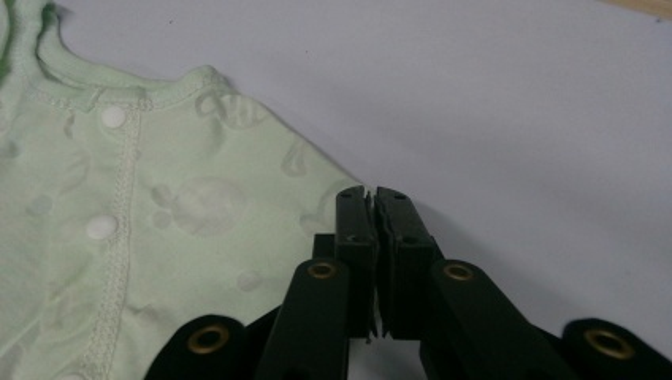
Question: Give the pixel coordinates of the shirt. If it isn't there, say "not visible".
Answer: (160, 214)

